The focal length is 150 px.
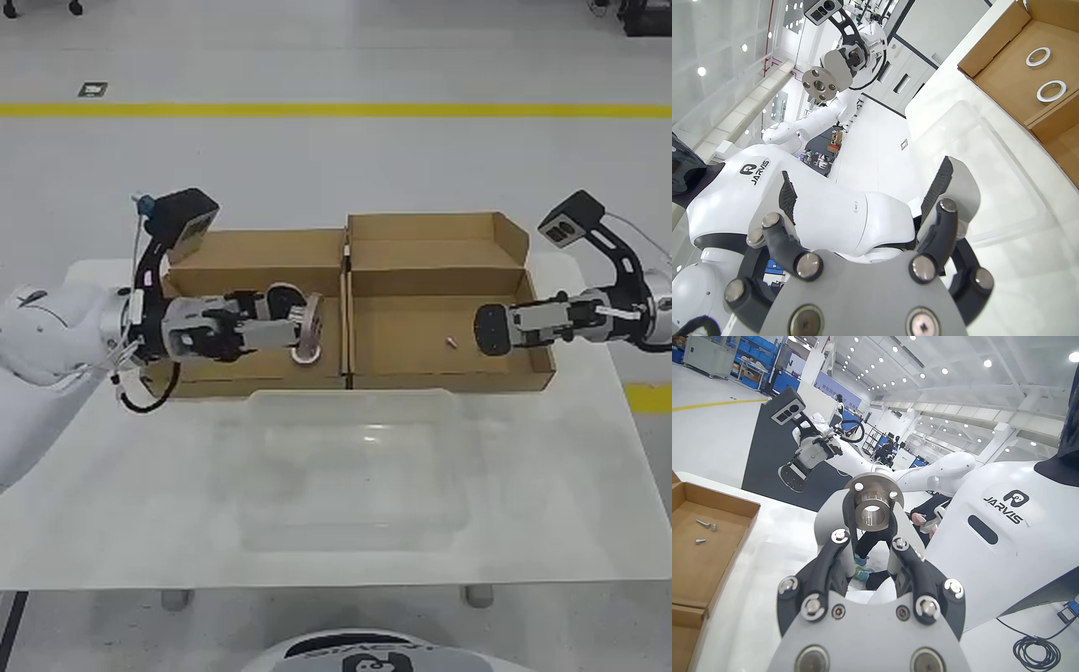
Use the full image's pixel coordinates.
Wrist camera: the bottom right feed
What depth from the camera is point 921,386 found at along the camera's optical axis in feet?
21.892

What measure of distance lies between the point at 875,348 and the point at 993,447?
19.758 feet

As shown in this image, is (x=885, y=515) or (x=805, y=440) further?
(x=805, y=440)

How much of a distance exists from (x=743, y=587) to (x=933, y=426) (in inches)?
339.26

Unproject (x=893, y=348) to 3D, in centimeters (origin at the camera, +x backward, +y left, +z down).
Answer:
(-547.0, -90.5, -608.7)

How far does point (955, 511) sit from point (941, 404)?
855.2cm

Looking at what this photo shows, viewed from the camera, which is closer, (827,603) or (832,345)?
(827,603)

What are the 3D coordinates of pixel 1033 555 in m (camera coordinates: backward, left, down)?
(-0.212, -0.248, 0.076)

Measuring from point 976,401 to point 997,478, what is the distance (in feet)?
25.835

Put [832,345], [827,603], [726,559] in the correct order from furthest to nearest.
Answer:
[832,345], [726,559], [827,603]

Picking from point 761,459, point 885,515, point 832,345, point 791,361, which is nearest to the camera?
point 885,515

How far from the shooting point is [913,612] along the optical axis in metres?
0.060

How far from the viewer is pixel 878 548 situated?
1918 millimetres

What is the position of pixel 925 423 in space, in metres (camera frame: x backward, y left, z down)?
(-7.161, -2.653, -3.970)

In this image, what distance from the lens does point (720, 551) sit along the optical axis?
14.64 inches

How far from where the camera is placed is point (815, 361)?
5311 millimetres

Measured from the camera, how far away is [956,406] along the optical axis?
21.364 ft

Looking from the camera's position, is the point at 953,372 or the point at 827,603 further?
the point at 953,372

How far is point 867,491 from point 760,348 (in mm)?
6458

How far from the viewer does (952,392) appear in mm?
6010

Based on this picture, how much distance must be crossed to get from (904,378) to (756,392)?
5889 mm

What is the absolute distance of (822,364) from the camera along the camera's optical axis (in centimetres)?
559.6

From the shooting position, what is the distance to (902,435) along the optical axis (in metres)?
7.194
